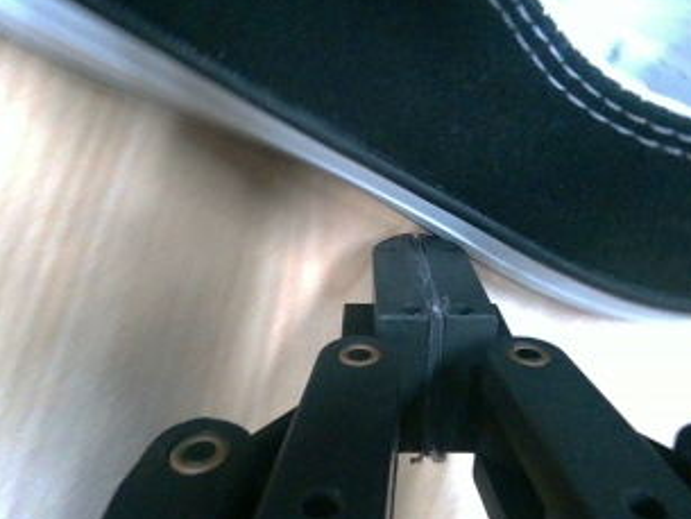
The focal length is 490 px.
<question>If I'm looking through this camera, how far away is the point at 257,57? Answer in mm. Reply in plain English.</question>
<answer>The z-distance from the camera to the point at 257,57 is 89 millimeters.</answer>
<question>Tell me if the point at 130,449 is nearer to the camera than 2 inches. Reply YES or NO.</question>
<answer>NO</answer>
